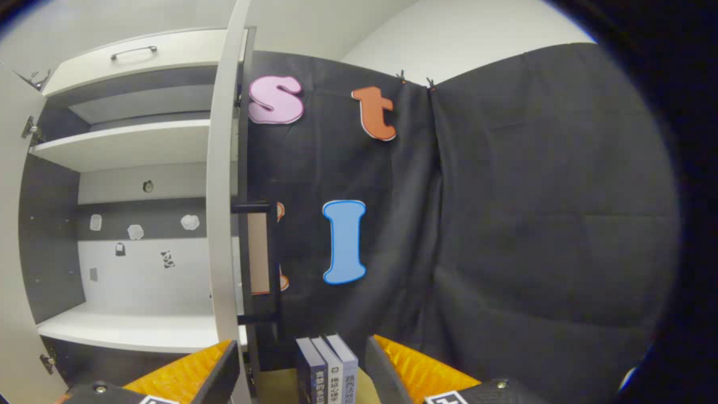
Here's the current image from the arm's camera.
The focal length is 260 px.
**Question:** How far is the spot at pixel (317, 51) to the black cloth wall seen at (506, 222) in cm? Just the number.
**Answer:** 221.3

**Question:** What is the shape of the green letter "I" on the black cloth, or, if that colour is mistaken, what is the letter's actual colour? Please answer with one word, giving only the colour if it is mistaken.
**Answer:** Blue

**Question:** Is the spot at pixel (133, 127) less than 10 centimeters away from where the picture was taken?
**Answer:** no

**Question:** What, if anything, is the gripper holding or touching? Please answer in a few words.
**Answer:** Nothing clearly held or touched.

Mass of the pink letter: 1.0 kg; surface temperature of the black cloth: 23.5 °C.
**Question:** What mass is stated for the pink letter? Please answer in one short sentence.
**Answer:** The stated mass of the pink letter is 1.0 kg.

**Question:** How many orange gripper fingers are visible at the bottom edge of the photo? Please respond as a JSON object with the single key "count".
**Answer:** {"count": 2}

